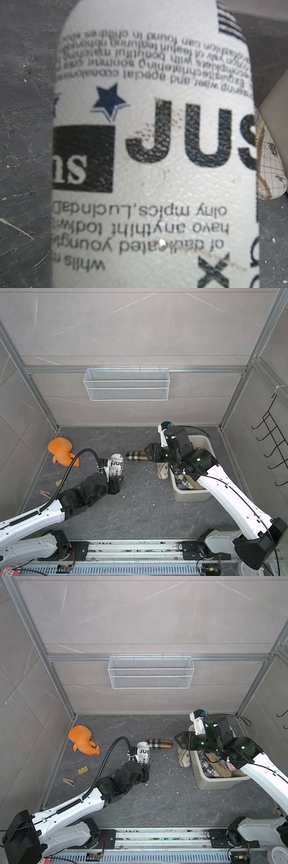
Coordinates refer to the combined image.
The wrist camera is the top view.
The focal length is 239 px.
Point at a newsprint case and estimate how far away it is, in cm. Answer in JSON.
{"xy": [154, 172], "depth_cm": 6.1}
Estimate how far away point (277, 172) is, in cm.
32.6
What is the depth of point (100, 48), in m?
0.064
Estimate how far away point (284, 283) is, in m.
0.297
